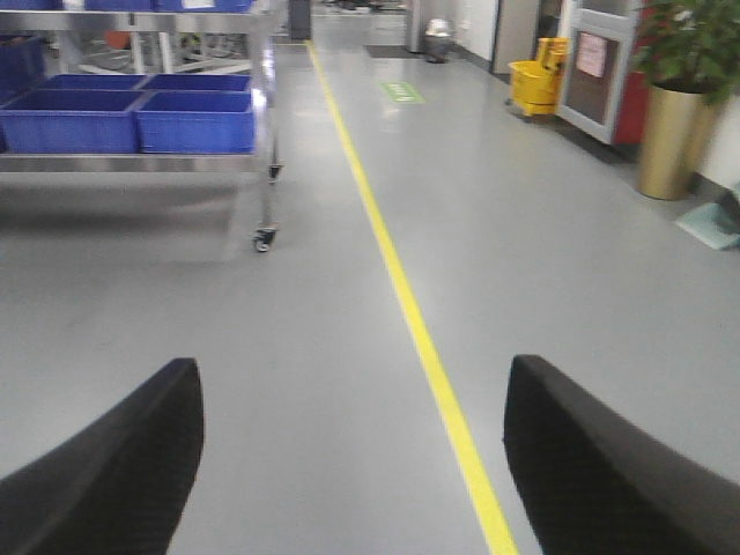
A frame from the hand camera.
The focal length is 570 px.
**Quick one: pixel (576, 516) or pixel (237, 408), which is farther out from the camera?**
Pixel (237, 408)

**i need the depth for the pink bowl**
I can't spot any pink bowl.

**I'm trying to figure out how much farther back the gold planter located at (671, 139) is than pixel (31, 115). Any idea?**
Approx. 0.81 meters

**Please identify which of pixel (389, 231) and pixel (258, 357) is nearest the camera.**
Pixel (258, 357)

